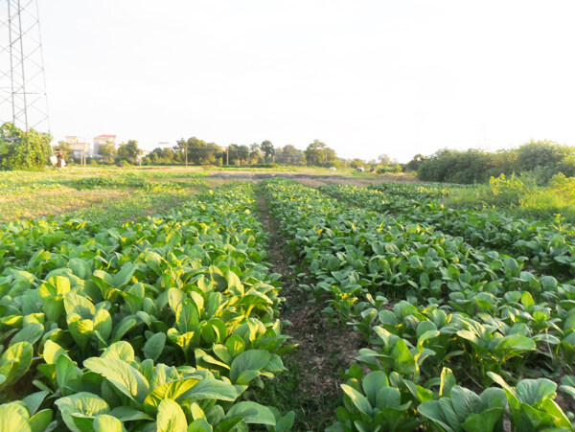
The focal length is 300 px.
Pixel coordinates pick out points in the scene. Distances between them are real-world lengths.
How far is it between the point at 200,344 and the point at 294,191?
1245 centimetres

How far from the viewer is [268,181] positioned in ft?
79.3

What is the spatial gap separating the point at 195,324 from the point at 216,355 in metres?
0.22

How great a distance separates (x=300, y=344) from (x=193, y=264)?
130 cm

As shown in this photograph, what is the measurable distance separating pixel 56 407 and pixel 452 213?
294 inches

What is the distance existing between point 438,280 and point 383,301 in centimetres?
95

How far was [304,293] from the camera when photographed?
3.99 m

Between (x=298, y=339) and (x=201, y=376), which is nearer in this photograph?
(x=201, y=376)

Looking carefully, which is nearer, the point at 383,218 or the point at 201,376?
the point at 201,376

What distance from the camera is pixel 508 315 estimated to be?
2.16 m

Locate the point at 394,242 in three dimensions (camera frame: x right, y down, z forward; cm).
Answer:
(143, 36, 404)

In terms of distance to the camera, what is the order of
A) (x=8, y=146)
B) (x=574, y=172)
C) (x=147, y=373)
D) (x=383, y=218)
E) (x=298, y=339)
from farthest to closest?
(x=8, y=146), (x=574, y=172), (x=383, y=218), (x=298, y=339), (x=147, y=373)

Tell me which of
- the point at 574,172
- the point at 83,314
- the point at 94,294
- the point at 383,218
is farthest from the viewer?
the point at 574,172

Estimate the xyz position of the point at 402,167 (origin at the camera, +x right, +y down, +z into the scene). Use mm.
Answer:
(18758, -8006, 49500)

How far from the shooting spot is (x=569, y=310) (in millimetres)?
2377

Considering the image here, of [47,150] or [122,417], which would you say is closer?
[122,417]

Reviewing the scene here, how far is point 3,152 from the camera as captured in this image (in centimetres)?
2744

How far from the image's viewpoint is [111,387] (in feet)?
4.05

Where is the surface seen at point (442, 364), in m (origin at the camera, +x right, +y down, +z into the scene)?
(1.10, 1.05, 2.14)

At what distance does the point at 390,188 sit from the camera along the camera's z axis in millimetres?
17203

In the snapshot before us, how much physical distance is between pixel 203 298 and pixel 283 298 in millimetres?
1015

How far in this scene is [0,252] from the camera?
3.20 m

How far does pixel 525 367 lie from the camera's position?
2172 millimetres
